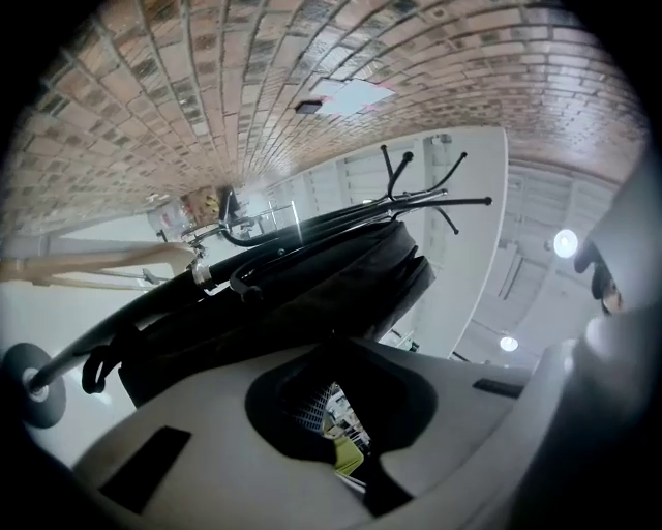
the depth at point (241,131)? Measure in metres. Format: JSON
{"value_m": 0.598}
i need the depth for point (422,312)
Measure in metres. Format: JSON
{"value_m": 2.032}
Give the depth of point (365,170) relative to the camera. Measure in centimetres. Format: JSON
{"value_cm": 213.8}
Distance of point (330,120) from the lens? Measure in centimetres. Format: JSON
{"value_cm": 63.9}
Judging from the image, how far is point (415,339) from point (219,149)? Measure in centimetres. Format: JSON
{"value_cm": 328.8}
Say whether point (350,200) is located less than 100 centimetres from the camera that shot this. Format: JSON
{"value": false}
